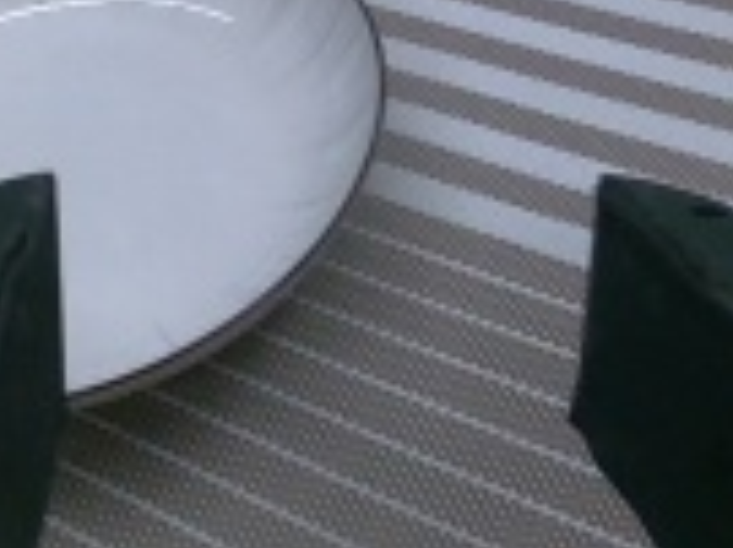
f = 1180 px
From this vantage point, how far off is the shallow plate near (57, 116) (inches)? 13
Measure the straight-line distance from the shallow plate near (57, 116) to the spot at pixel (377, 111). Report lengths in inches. 4
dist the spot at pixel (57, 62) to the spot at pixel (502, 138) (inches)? 5
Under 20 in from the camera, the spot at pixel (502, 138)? Yes
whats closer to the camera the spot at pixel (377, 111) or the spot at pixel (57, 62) spot at pixel (377, 111)
